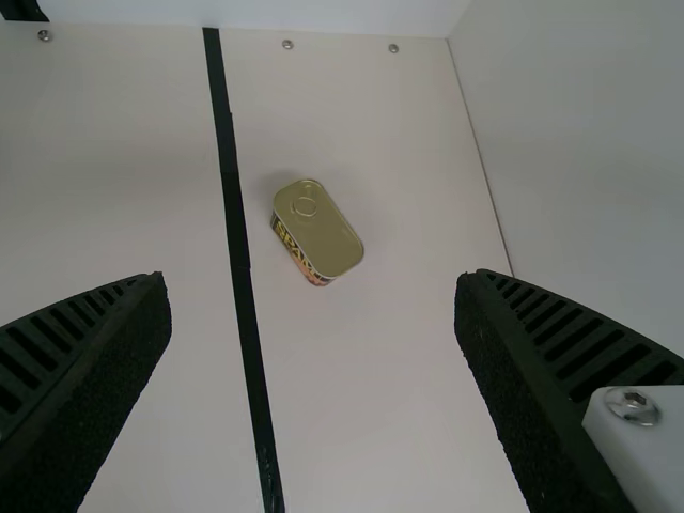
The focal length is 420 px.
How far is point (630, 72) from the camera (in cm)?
34.7
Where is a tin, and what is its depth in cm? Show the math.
Pixel: (320, 230)
Edge pixels: (284, 187), (343, 274)
Apparent size = √((343 - 284)² + (274 - 187)²) = 105 px
True size ≈ 10.1 cm
Depth = focal length · true size / apparent size = 420 · 10.1 / 105 = 40.4 cm
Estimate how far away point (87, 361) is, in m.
0.078
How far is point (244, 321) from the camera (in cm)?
40.6
